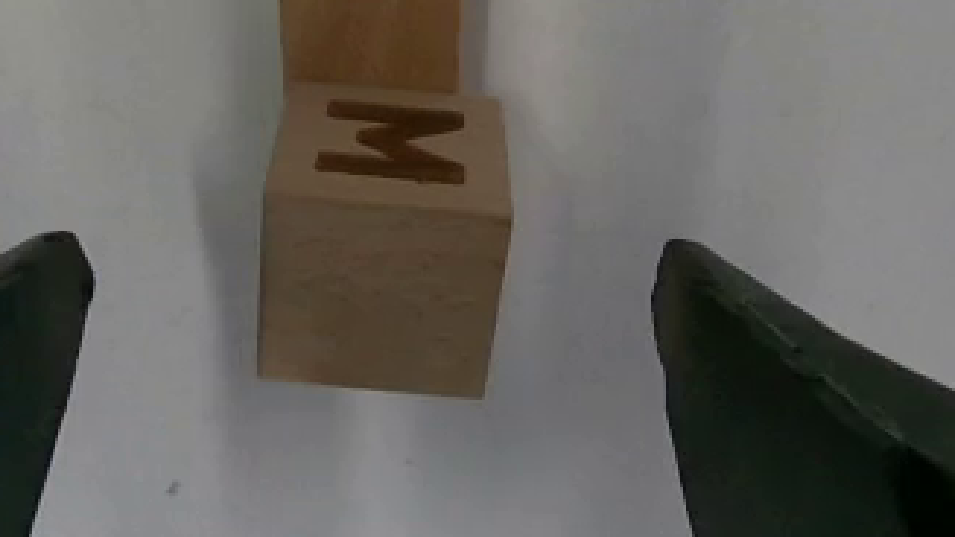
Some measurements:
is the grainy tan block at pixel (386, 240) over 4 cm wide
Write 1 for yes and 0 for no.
0
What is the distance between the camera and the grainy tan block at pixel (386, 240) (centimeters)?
13.6
